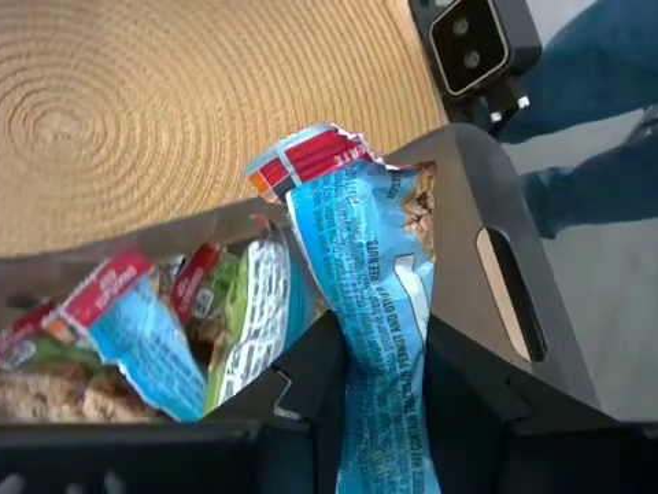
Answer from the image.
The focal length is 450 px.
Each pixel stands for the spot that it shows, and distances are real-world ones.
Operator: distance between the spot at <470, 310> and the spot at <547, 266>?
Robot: 37 millimetres
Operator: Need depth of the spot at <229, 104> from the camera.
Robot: 210 millimetres
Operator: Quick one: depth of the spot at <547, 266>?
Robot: 168 millimetres
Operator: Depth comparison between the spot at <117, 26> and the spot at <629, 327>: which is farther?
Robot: the spot at <629, 327>
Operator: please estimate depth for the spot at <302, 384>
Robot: 68 millimetres
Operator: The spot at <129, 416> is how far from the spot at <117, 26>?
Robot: 163 millimetres
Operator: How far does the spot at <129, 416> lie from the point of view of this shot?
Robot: 148 millimetres
